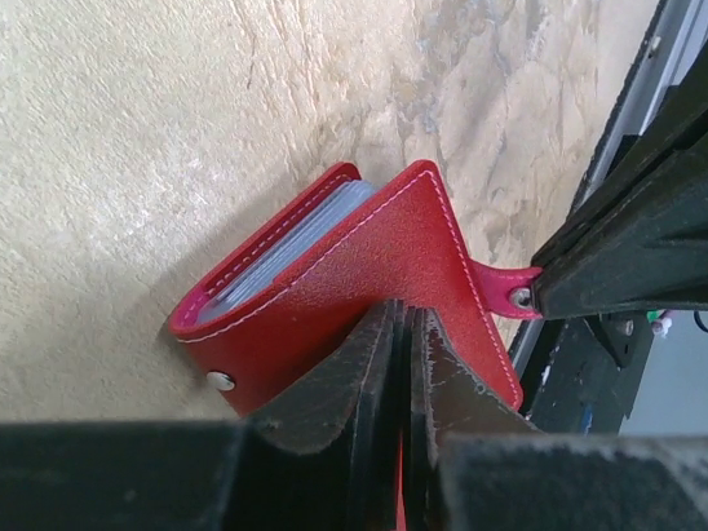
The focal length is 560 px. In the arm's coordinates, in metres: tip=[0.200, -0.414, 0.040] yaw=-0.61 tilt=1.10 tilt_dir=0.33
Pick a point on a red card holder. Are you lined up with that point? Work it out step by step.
Red card holder: pixel (390, 253)
Going straight down, the gripper lands at: (327, 300)
Gap right in the picture ≈ -0.001 m
Gap up in the picture ≈ 0.016 m
Picture right, in the arm's axes = (cos(yaw), sin(yaw)) = (cos(-0.61), sin(-0.61)) = (0.820, -0.573)
Picture up, in the arm's axes = (-sin(yaw), cos(yaw)) = (0.573, 0.820)
Move = gap right × picture right + gap up × picture up = -0.001 × (0.820, -0.573) + 0.016 × (0.573, 0.820) = (0.008, 0.014) m
New position = tip + move = (0.200, -0.414) + (0.008, 0.014) = (0.208, -0.400) m
Distance to move = √(0.008² + 0.014²) = 0.016 m
Lined up (within 0.02 m)? 0.016 < 0.02, so yes
